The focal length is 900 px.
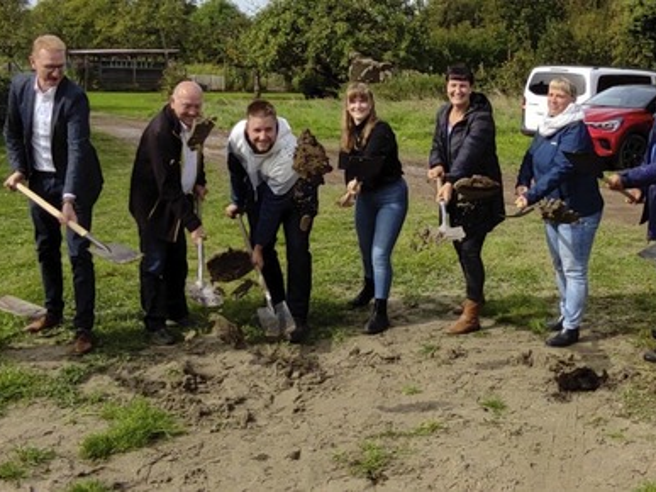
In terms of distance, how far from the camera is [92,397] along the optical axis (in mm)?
5034

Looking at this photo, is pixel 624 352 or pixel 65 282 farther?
pixel 65 282

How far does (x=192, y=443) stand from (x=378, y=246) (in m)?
2.24

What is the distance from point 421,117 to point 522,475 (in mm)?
20561

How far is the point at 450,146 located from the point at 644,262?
3.25 metres

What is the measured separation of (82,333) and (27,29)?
4749 centimetres

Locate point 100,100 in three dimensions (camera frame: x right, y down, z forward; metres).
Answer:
(-9.75, -6.23, 38.88)

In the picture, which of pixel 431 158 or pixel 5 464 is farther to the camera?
pixel 431 158

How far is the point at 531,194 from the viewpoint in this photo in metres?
5.70

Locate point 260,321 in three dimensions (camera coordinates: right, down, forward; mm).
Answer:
(-458, 510, 6097)

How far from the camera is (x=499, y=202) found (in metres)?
6.01

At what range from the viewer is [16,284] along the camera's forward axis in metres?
7.63

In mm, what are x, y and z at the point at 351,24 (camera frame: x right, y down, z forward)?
(913, -8469, 34426)

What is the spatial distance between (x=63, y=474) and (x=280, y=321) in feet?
7.24

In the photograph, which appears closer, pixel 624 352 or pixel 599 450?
pixel 599 450

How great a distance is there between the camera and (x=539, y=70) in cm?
1919

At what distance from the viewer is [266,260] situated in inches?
246

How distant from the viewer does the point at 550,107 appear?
5.62m

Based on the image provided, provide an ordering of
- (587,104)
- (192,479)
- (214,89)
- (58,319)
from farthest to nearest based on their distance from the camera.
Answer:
(214,89) → (587,104) → (58,319) → (192,479)

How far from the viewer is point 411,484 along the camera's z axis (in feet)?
13.0

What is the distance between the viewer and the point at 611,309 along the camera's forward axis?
682 cm

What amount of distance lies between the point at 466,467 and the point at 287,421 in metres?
1.05

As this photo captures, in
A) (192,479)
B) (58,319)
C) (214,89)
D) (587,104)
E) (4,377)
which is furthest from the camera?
(214,89)
